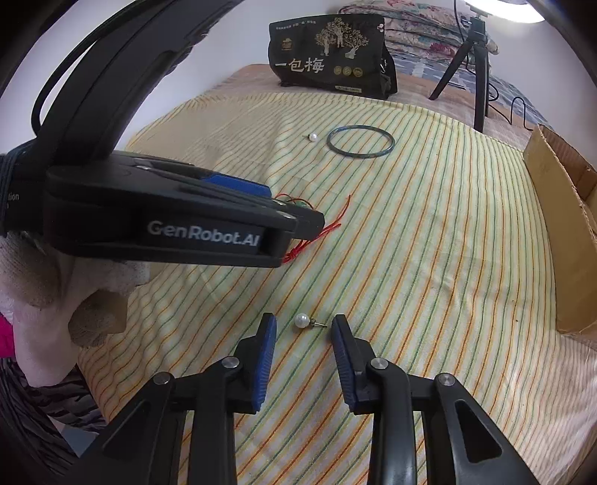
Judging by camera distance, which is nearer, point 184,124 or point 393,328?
point 393,328

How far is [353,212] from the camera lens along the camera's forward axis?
0.16m

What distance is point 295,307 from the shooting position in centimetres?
13.3

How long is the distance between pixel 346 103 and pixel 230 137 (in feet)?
0.55

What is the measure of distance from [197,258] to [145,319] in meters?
0.13

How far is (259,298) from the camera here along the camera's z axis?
140 millimetres

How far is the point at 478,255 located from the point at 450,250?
25mm

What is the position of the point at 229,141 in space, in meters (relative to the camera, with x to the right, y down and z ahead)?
(-0.087, -0.145, 0.247)

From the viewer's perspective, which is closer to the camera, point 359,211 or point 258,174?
point 359,211

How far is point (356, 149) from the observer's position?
7.91 inches

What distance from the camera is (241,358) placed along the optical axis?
81mm

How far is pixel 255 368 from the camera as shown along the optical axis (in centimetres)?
7.4

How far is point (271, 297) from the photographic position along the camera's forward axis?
138 millimetres

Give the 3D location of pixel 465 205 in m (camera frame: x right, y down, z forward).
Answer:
(0.135, -0.045, 0.150)

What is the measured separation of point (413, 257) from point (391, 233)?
23 mm

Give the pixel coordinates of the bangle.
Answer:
[360, 141]

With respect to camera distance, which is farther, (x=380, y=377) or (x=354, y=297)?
(x=354, y=297)

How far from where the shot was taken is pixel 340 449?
8.7cm
